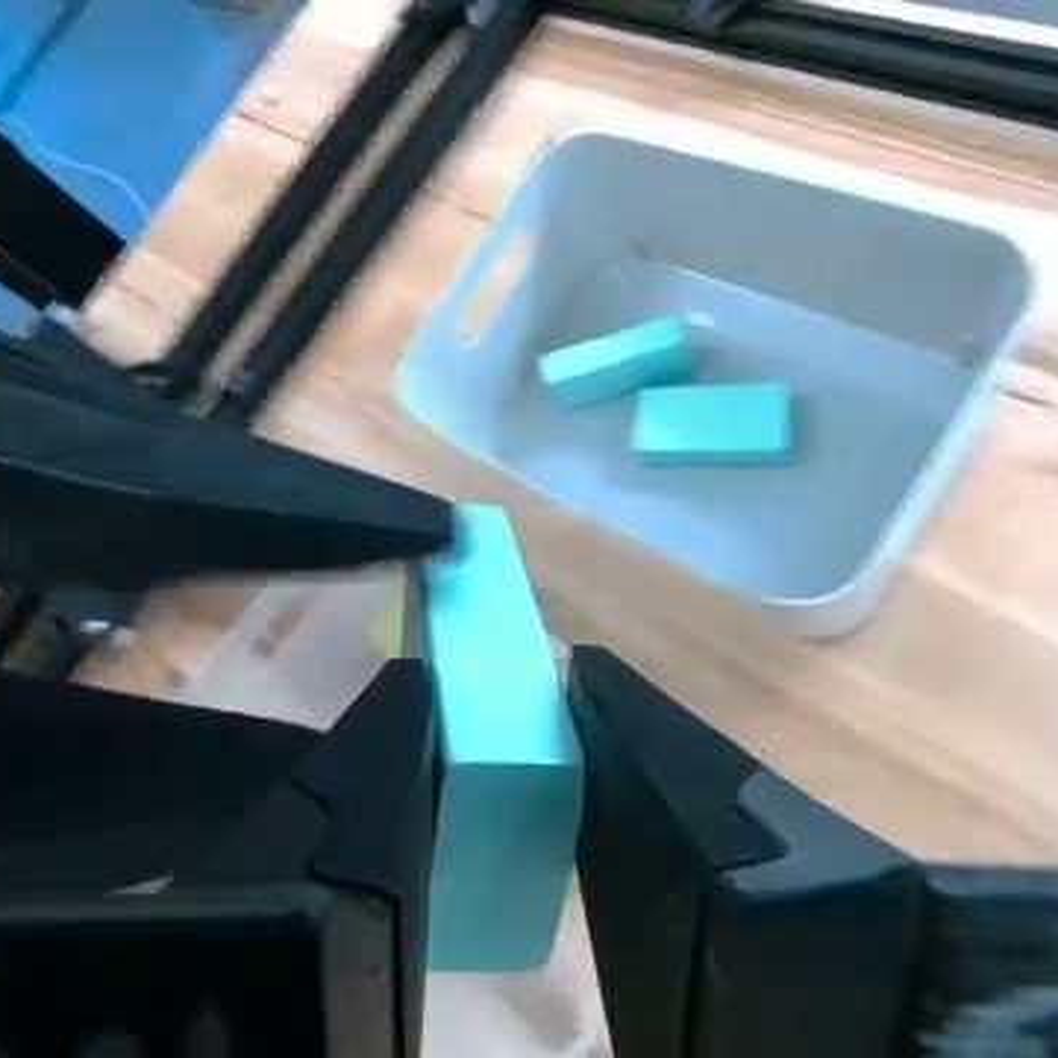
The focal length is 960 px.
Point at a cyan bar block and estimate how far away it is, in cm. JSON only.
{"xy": [624, 362], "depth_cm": 39.9}
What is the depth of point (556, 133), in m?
0.497
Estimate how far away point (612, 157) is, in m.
0.388
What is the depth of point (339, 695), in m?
0.445
